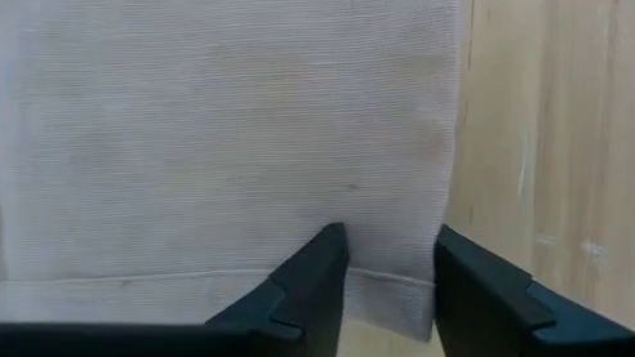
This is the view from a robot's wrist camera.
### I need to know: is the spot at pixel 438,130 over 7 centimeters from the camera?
yep

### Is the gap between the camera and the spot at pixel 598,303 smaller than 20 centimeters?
yep

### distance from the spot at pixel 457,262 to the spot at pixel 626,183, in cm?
It's about 5.7 centimeters.

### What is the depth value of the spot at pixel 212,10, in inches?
That's 4.1 inches.

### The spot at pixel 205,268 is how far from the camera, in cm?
11.3 centimeters, roughly.

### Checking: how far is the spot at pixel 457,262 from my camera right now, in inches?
I'd say 3.1 inches.

